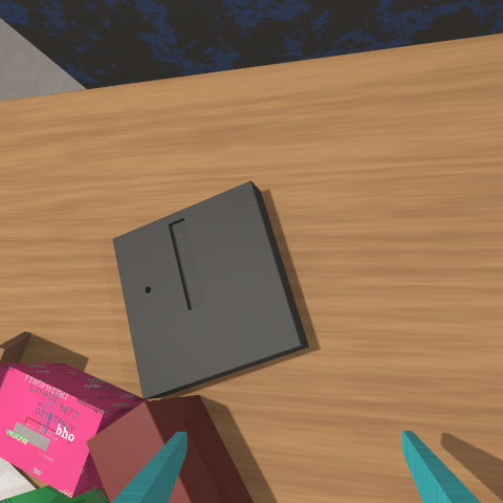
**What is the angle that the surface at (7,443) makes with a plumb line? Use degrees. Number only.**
90

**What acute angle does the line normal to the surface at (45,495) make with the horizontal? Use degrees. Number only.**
0

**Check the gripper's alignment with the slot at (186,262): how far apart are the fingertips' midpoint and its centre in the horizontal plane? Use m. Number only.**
0.15

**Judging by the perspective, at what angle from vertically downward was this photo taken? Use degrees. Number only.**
24

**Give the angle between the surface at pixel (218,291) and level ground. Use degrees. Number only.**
0

